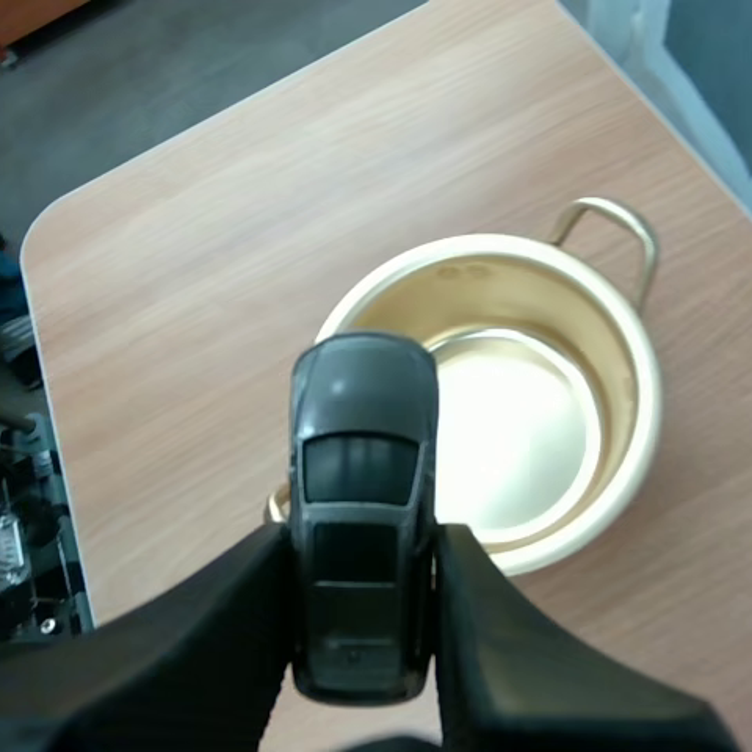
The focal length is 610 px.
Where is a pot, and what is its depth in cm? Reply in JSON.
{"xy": [624, 470], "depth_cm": 25.3}
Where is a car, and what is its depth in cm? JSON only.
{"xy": [365, 453], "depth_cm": 10.2}
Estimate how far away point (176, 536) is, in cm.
35.6
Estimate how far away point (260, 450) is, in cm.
36.5
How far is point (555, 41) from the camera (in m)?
0.430
